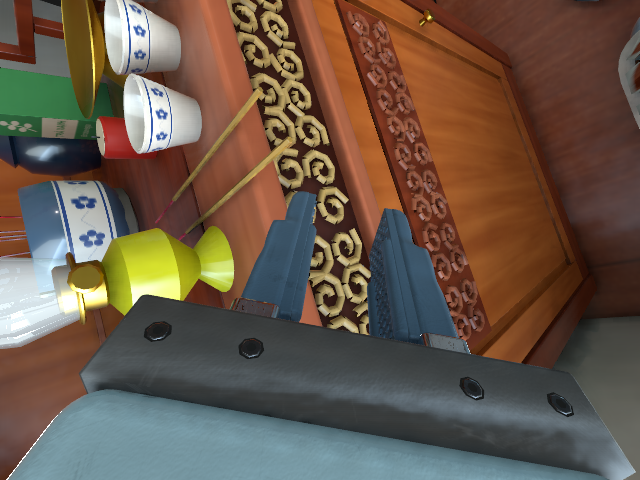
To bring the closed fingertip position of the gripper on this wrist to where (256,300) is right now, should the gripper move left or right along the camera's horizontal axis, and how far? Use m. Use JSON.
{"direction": "left", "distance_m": 0.028}

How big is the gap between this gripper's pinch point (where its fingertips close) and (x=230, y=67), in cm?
16.3

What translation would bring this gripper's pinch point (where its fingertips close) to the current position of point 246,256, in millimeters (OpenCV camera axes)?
(-68, 19, 90)

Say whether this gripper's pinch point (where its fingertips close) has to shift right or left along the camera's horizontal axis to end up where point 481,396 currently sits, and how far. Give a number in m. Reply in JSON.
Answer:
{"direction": "right", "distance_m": 0.019}

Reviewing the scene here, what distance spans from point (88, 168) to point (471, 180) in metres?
0.693

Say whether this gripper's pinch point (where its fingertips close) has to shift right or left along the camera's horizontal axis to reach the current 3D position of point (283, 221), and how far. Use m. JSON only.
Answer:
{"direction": "left", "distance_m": 0.025}

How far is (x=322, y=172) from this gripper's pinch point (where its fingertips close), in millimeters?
179

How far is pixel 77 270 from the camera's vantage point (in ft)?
0.615

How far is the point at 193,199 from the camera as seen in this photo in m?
0.301

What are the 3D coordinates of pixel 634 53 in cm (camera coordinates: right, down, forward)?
(62.8, -37.3, 63.2)

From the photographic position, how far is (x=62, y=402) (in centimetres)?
56.6

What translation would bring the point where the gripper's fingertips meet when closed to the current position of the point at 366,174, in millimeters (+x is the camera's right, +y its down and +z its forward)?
(38, -63, 186)

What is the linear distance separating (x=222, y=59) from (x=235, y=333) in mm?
232

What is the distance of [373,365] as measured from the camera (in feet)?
0.202

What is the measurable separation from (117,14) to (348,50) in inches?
10.05

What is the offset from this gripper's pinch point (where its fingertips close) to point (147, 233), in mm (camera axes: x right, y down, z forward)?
(-140, 2, 82)

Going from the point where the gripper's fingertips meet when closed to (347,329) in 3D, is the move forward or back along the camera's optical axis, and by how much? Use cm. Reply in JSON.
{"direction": "forward", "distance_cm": 13.3}

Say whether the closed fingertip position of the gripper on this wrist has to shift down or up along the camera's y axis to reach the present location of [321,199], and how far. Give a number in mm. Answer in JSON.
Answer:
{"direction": "up", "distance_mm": 32}

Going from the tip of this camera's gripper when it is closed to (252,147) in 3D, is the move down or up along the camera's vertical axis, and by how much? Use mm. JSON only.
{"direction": "up", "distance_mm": 59}

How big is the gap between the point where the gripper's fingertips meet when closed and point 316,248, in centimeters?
13.7
